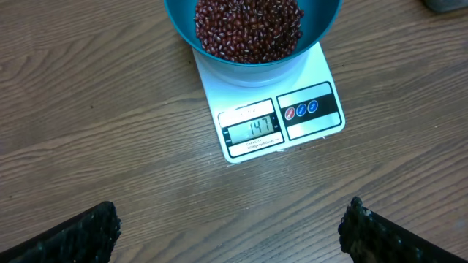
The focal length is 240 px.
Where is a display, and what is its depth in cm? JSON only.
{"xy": [256, 128], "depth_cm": 28.3}
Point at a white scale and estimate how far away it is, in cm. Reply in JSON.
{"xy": [275, 107], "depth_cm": 28.4}
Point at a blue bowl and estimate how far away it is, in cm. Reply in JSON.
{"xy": [317, 15], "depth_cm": 24.8}
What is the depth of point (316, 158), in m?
0.294
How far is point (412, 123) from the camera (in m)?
0.298
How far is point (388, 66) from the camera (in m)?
0.308
